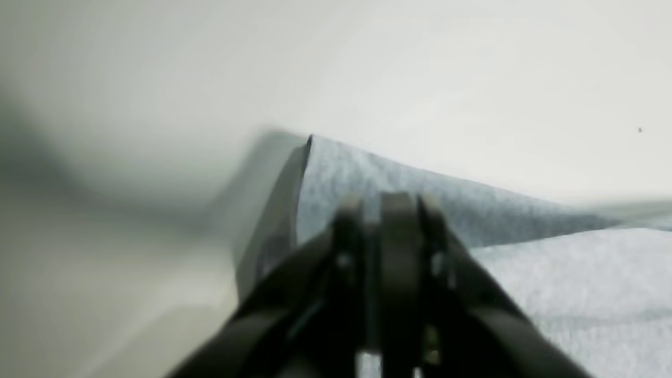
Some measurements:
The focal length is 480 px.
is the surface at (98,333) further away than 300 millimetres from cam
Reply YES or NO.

NO.

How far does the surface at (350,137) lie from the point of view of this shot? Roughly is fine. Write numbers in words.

Two hundred sixty millimetres.

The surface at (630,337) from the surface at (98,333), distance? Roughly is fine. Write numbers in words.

Two hundred eighty millimetres.

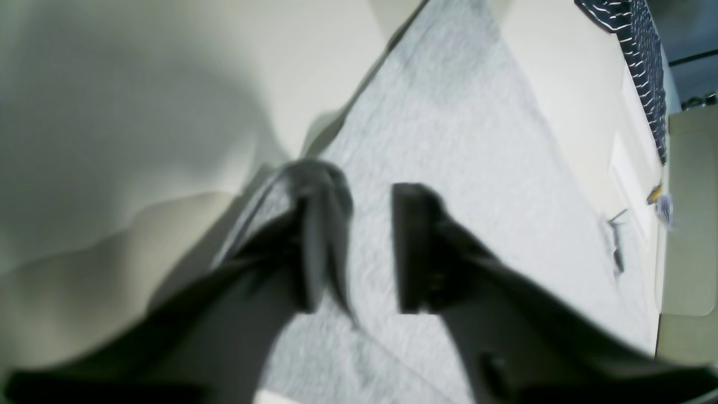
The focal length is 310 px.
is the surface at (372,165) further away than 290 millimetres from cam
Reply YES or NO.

NO.

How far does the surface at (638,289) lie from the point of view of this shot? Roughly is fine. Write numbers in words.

Four hundred eighty millimetres.

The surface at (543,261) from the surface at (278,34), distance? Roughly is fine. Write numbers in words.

Three hundred three millimetres.

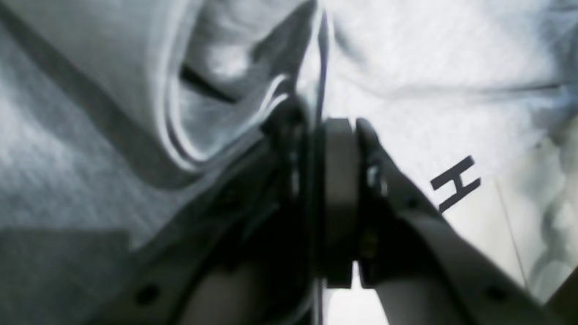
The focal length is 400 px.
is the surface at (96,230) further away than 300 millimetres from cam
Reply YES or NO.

NO.

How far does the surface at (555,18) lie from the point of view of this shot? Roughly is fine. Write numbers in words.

Two hundred thirty-eight millimetres.

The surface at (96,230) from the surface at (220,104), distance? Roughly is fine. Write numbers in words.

Fifty-six millimetres.

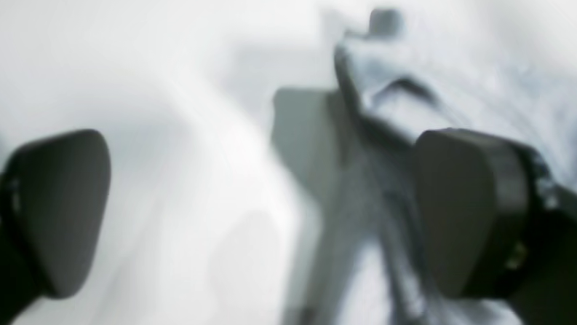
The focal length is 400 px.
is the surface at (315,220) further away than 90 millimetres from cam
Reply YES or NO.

YES.

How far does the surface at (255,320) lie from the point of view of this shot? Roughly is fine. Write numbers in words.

One hundred seventy-six millimetres.

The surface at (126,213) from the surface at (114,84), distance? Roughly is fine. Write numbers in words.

Fifty-eight millimetres.

